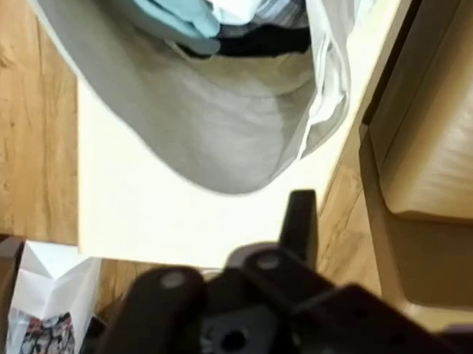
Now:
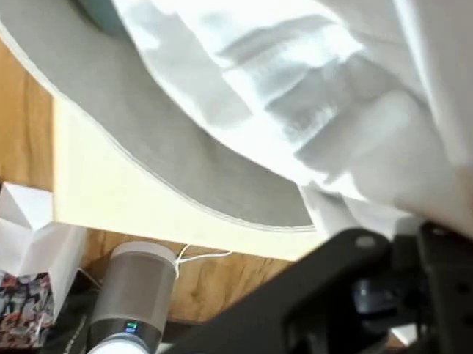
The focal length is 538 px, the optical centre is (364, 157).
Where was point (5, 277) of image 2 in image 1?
[30, 324]
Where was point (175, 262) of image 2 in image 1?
hidden
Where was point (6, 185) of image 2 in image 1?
[29, 242]
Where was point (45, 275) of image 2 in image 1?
[66, 318]
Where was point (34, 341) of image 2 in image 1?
out of view
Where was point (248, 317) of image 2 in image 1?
on the gripper
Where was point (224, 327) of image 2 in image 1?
on the gripper
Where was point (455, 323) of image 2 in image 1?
on the gripper
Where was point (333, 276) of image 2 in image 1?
on the gripper
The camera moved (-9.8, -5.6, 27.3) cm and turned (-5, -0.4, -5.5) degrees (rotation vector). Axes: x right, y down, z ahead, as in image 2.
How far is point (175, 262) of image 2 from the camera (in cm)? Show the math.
In image 1: hidden, so can't triangulate
Depth by eye ≈ 184.0 cm
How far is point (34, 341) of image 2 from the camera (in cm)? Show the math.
In image 1: out of view, so can't triangulate
Depth by eye ≈ 155.6 cm
